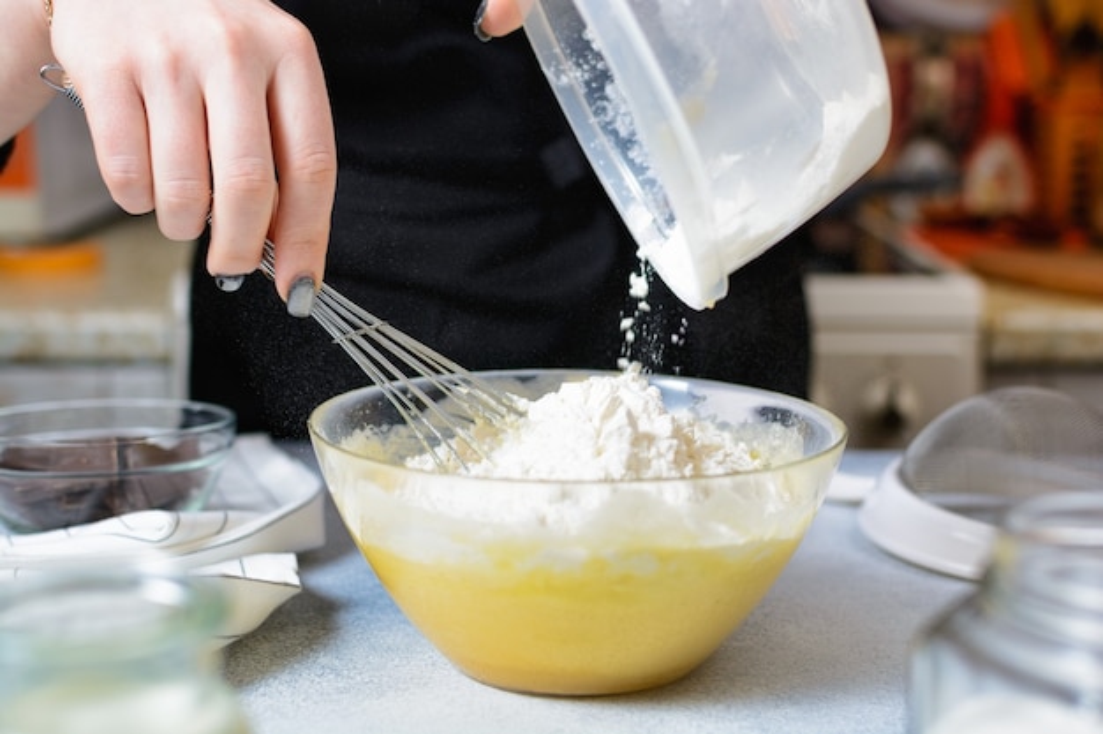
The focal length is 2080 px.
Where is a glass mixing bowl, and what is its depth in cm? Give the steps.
Position in the image: (578, 544)
Edge pixels: (362, 550), (800, 539)
Size in the image = √((800 - 362)² + (550 - 539)²) = 438 px
Actual size ≈ 17.3 cm
Depth = focal length × actual size / size in the image = 2080 × 17.3 / 438 = 82.2 cm
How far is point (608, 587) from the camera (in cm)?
81.1
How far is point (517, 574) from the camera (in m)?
0.81
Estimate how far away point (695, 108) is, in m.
0.81
